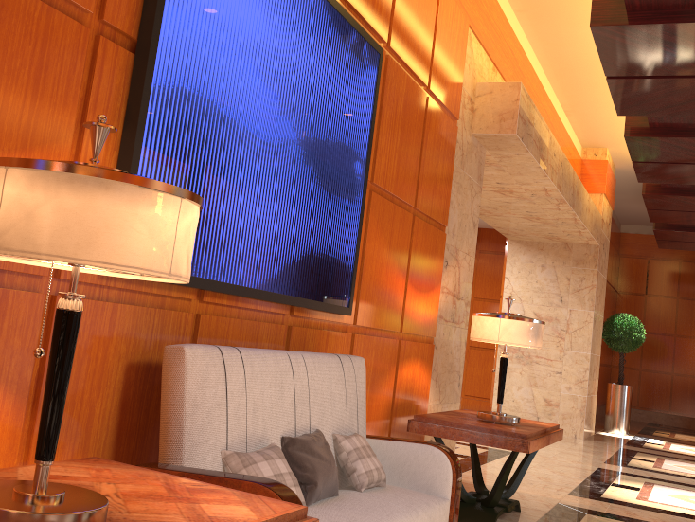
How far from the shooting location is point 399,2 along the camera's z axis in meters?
4.85

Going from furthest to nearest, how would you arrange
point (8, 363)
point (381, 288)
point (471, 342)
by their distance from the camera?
point (471, 342) → point (381, 288) → point (8, 363)

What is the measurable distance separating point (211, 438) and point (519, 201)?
23.8ft

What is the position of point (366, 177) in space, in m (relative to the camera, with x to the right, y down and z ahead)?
(0.10, -0.44, 4.45)

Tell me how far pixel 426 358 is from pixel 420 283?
583 mm

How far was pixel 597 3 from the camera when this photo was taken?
5.67 metres

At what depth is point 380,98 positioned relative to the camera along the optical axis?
470cm

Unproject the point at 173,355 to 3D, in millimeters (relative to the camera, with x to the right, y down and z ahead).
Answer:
(-557, 303, 2682)

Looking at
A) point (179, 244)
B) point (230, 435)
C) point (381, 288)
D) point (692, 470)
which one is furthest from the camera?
point (692, 470)

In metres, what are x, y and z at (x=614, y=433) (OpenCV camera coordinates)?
(4.29, 2.76, 13.92)

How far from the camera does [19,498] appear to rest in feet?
5.12

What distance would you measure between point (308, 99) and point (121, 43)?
1242 mm

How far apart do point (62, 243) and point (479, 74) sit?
19.1 ft

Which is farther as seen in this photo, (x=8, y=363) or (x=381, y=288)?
(x=381, y=288)

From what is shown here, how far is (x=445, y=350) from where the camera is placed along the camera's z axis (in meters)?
6.50

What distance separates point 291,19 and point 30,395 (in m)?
1.93

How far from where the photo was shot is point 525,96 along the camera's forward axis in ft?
22.3

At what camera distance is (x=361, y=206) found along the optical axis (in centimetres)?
442

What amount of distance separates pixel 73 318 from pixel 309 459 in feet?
5.75

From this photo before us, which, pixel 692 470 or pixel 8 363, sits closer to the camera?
pixel 8 363

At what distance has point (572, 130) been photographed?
37.9ft

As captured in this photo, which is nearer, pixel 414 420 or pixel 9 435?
pixel 9 435

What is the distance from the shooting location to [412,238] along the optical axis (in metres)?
5.43
